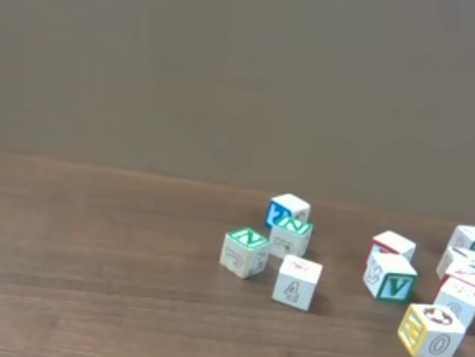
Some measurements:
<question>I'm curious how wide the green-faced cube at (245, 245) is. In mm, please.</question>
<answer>Approximately 39 millimeters.</answer>
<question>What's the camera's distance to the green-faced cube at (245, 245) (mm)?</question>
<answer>Depth: 444 millimeters.</answer>
